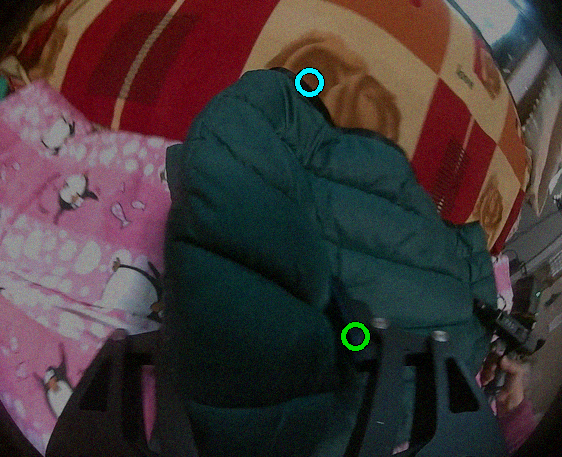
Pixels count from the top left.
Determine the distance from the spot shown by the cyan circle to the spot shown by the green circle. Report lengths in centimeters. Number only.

24.8

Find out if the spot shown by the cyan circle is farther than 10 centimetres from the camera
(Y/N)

Y

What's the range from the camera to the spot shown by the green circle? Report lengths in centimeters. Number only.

7.1

